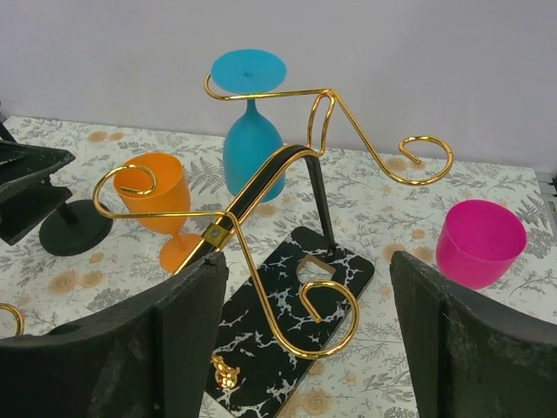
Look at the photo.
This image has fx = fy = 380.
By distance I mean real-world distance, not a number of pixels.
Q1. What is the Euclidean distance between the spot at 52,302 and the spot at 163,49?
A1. ~44.0 centimeters.

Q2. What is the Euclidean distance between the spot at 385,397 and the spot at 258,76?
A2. ~38.7 centimeters.

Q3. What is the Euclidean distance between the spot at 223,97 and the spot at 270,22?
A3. ~29.1 centimeters.

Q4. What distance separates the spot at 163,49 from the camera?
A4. ~66.6 centimeters.

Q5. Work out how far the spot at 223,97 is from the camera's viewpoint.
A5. ~36.2 centimeters.

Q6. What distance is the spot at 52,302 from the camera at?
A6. ~55.7 centimeters.

